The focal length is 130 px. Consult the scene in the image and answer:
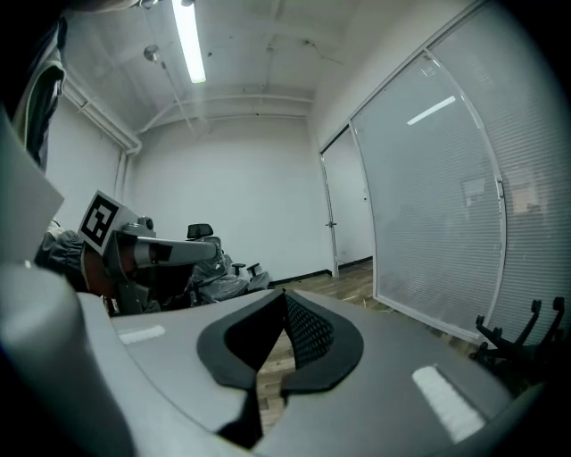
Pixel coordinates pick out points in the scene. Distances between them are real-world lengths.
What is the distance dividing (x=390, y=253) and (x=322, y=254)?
1303 mm

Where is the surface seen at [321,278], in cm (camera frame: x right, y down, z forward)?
(62.0, 93.3, 224.5)

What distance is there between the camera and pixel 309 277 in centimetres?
231.8

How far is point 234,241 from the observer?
2.105 m

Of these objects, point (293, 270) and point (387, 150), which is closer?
point (387, 150)

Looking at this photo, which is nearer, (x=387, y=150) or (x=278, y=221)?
(x=387, y=150)

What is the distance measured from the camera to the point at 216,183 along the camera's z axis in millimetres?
2099

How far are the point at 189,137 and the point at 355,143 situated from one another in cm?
289.0

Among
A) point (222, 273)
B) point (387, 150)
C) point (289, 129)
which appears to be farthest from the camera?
point (289, 129)

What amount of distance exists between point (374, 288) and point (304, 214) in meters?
1.576

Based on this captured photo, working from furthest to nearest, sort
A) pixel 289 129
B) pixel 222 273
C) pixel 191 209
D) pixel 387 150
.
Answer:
pixel 289 129, pixel 191 209, pixel 222 273, pixel 387 150

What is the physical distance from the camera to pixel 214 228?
6.734 ft

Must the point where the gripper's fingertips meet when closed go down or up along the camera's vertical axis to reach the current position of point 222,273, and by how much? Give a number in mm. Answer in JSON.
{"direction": "down", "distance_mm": 547}

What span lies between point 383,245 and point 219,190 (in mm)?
2483

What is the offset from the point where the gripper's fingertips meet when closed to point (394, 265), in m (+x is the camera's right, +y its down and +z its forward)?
(1.127, 0.364, 1.035)

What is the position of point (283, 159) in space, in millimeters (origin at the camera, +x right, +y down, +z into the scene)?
(-61, -1239, 2376)

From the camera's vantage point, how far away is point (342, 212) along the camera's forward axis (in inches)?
78.44

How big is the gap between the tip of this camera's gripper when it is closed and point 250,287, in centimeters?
178.5

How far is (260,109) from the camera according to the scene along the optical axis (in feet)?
6.876

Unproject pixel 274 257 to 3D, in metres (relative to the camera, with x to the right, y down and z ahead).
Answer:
(-0.205, 0.543, 2.220)

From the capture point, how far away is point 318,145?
2288 mm

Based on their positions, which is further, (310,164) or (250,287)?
(310,164)

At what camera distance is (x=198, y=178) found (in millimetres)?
2032

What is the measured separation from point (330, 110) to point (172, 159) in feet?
9.538

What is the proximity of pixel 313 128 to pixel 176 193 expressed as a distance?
284.3 centimetres

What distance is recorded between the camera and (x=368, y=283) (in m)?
1.742

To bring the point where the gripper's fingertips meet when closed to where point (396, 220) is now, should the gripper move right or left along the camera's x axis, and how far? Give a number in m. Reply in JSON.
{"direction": "right", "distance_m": 1.081}
